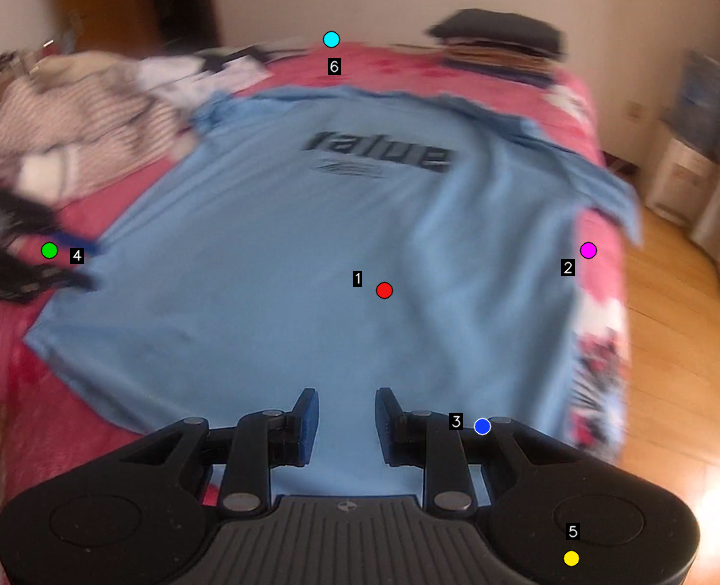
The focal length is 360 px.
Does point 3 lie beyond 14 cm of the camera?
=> yes
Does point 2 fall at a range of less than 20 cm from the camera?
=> no
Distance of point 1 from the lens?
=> ~25.7 cm
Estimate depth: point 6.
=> ~149.2 cm
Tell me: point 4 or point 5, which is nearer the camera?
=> point 5
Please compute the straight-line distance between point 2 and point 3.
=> ~19.9 cm
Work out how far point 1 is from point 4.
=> ~41.9 cm
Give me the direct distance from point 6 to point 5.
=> ~196.6 cm
